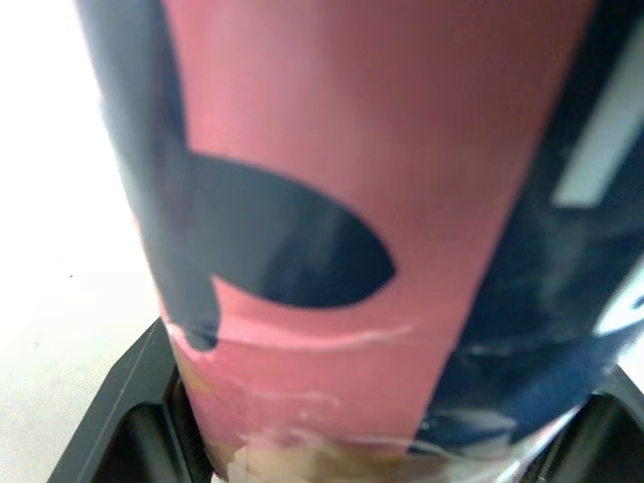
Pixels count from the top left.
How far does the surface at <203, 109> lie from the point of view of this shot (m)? 0.044 metres
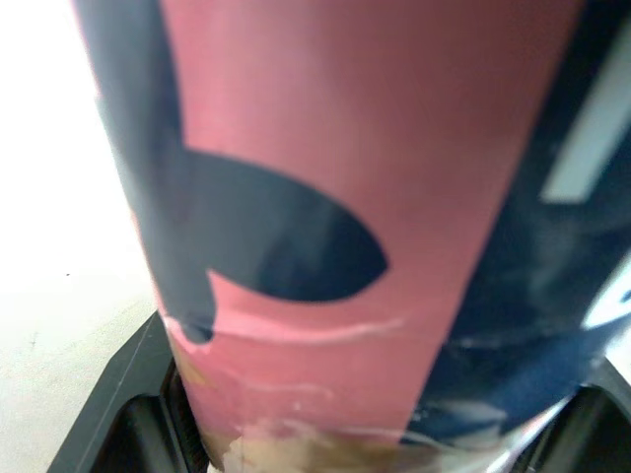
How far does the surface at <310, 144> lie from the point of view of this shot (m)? 0.038 metres
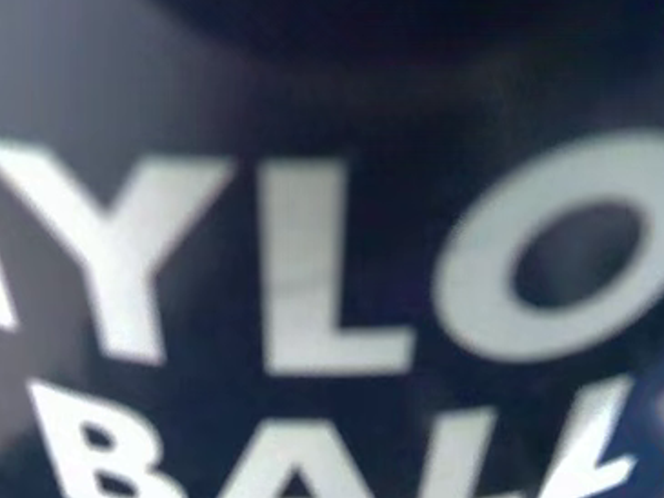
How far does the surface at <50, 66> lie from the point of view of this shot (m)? 0.031 metres
